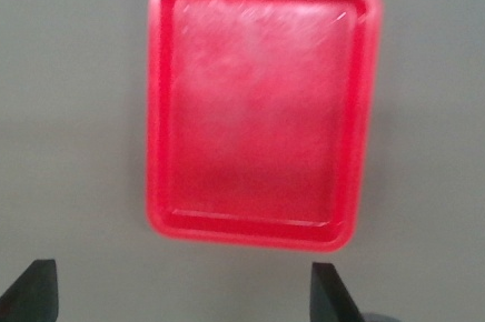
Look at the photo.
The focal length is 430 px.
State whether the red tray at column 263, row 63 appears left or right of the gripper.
Right.
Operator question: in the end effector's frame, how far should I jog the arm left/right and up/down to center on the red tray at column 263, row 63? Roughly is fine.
Right by 7 centimeters, up by 8 centimeters.
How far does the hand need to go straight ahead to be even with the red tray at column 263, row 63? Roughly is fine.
38 centimeters.
